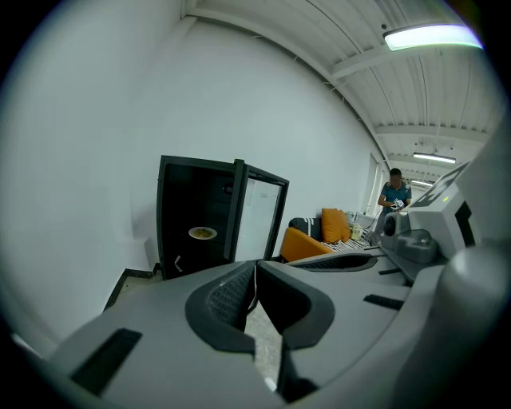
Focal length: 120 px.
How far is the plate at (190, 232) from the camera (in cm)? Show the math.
Actual size: about 15.6 cm
Edges: (188, 233), (216, 233)
Size in the image = 216 - 188 = 28 px
Depth = focal length * actual size / size in the image = 120 * 15.6 / 28 = 66.9 cm
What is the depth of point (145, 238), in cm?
78.4
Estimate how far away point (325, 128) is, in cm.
140.8
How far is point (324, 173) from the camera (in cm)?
154.3
